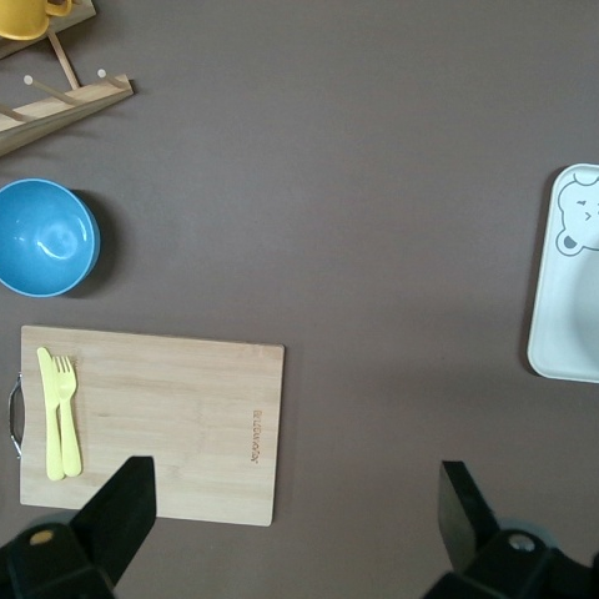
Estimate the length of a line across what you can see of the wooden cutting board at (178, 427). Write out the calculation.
Physical size ≈ 32.3 cm
Edge pixels: (26, 415), (277, 436)
Size in the image = sqrt((277 - 26)^2 + (436 - 415)^2) = 252 px
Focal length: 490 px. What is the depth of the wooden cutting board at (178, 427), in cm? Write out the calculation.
Distance from the camera = focal length * physical size / size in the image = 490 * 32.3 / 252 = 62.8 cm
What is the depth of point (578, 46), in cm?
57.5
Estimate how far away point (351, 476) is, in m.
0.629
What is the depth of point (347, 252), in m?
0.601
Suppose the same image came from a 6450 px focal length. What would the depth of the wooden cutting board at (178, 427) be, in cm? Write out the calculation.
Distance from the camera = focal length * physical size / size in the image = 6450 * 32.3 / 252 = 826.7 cm
